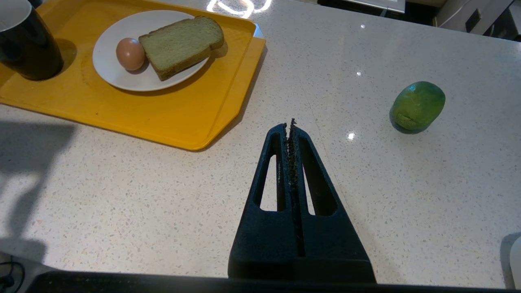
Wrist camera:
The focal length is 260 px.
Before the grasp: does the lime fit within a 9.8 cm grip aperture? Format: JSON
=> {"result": true}
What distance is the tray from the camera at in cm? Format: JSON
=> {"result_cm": 38.5}
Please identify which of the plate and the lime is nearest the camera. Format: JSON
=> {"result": "lime"}
